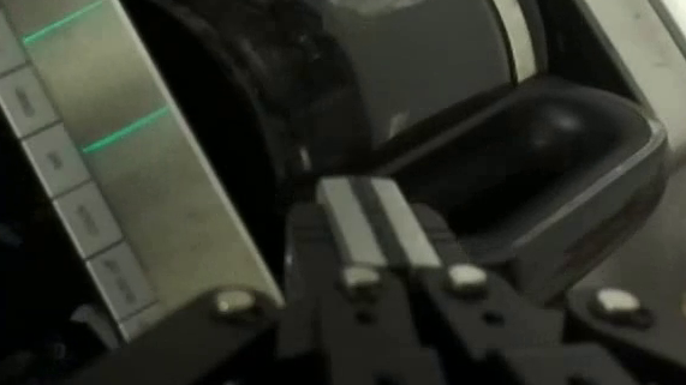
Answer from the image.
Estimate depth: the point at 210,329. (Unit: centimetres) Around 11.4cm.
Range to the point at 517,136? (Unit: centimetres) Around 30.8cm.
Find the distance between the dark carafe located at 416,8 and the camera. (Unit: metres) Around 0.310m.
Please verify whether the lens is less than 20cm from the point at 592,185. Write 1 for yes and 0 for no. 0
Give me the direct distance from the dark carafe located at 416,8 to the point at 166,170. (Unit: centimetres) Around 13.1cm.
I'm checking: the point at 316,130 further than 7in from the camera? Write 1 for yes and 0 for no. 1
